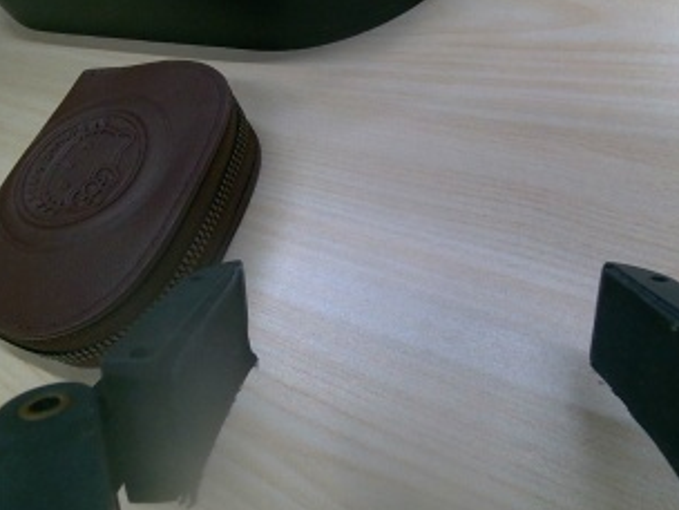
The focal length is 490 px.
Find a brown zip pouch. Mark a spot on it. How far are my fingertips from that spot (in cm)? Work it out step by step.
Where the fingertips would meet: at (415, 287), depth: about 11.2 cm
Brown zip pouch: at (112, 213), depth: about 14.5 cm
Forward = object depth - fingertip depth = 14.5 - 11.2 = 3.3 cm
Right of the fingertips: about -8.8 cm
Down from the fingertips: about -2.0 cm
Distance = sqrt(forward^2 + right^2 + down^2) = sqrt(3.3^2 + (-8.8)^2 + (-2.0)^2) = 9.6 cm
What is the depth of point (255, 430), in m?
0.14
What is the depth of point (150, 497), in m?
0.07
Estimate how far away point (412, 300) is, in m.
0.14
